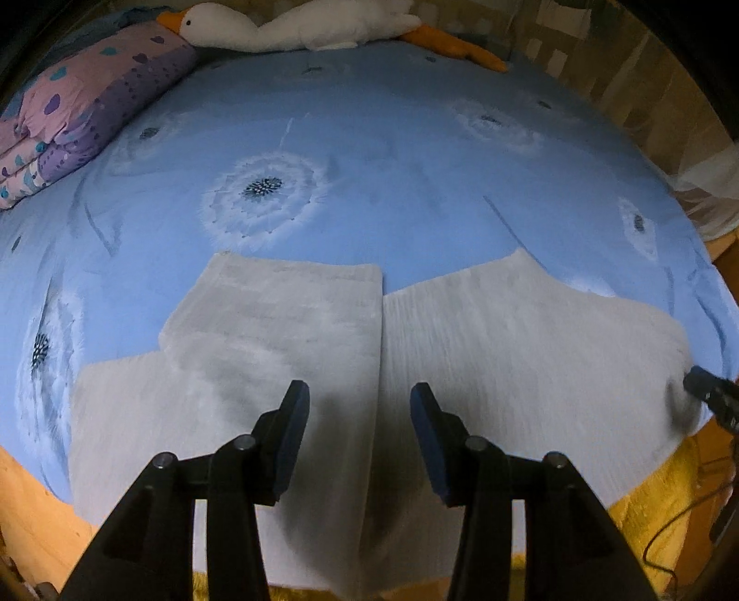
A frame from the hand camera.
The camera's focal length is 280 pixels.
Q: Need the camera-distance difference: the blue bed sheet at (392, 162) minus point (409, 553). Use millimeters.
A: It's 158 millimeters deeper.
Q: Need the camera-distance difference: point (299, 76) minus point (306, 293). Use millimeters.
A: It's 208 millimeters deeper.
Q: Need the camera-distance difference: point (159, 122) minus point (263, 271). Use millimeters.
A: It's 129 millimeters deeper.
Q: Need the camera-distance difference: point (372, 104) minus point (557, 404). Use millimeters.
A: It's 181 millimeters deeper.
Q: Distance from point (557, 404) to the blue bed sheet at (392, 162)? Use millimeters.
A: 280 millimeters
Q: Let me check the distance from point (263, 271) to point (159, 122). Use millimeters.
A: It comes to 458 millimeters.
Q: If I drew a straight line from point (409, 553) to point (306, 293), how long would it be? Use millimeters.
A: Around 181 millimeters, point to point.
